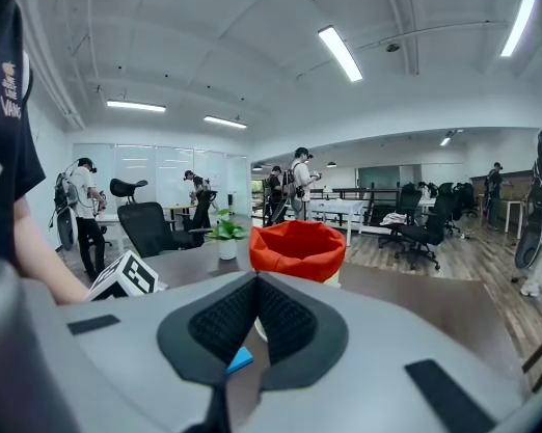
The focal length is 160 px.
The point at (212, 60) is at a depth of 6.7 ft.
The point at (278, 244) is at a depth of 1.2 ft.
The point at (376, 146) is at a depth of 14.5 ft.
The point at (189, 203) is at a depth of 13.8 ft.
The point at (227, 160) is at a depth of 16.5 ft.
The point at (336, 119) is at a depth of 10.5 ft.
